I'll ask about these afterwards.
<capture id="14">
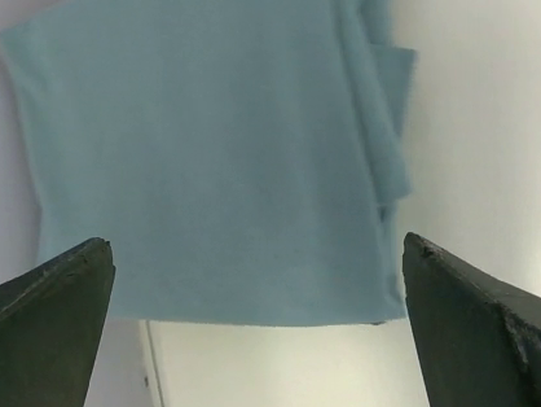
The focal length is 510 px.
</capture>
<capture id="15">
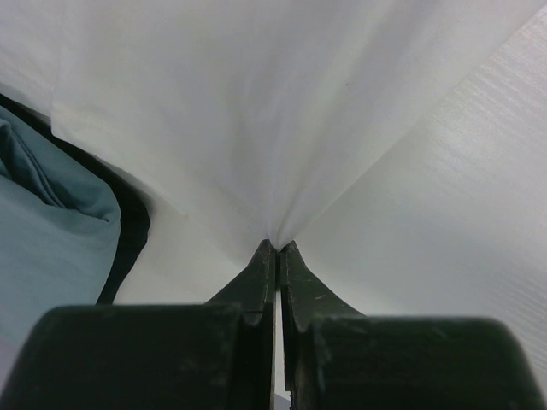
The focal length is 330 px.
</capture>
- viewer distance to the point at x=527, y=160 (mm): 113
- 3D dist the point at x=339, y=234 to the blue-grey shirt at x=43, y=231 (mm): 148
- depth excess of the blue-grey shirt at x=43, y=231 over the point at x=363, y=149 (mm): 39
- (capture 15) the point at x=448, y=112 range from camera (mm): 111
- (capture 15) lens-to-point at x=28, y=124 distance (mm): 173
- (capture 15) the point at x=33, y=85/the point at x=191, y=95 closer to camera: point at x=191, y=95
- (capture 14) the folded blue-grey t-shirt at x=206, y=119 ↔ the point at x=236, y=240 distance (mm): 72
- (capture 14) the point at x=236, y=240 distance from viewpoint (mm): 289
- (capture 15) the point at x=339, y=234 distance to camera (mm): 163
